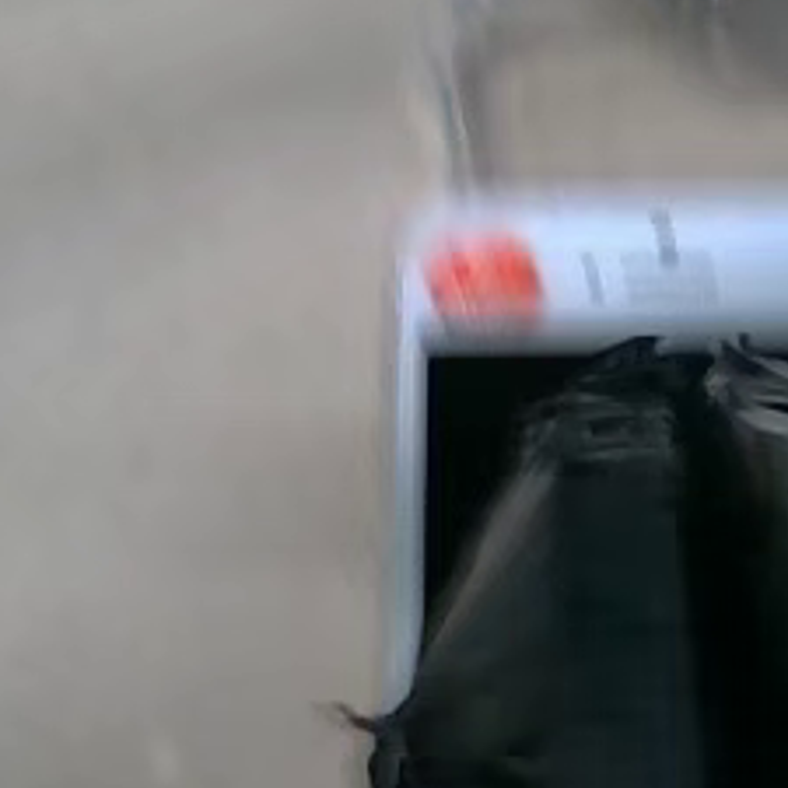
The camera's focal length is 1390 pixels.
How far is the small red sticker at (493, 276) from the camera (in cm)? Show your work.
Actual size ≈ 1.2 cm
Endpoints: (425, 276), (537, 276)
Size in the image = 537 - 425 = 112 px
Distance from the camera = focal length · actual size / size in the image = 1390 · 1.2 / 112 = 14.9 cm
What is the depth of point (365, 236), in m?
0.157
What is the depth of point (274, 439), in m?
0.145
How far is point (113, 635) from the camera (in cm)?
13.3
